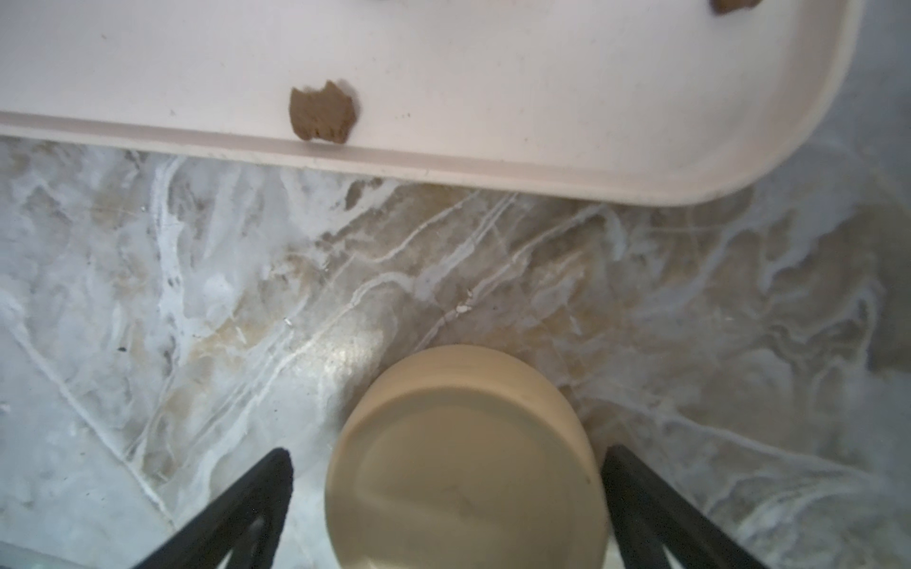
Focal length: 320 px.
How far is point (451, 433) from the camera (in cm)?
8.8
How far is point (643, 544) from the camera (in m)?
0.081
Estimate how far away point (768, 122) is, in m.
0.080
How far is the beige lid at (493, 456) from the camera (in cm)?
8.9
